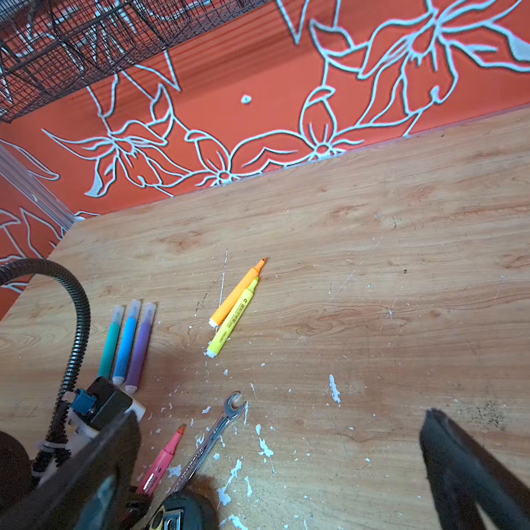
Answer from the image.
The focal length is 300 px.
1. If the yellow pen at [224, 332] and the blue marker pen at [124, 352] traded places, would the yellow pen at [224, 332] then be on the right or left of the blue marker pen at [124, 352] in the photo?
Left.
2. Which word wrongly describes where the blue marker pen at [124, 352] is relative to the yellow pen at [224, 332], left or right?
Right.
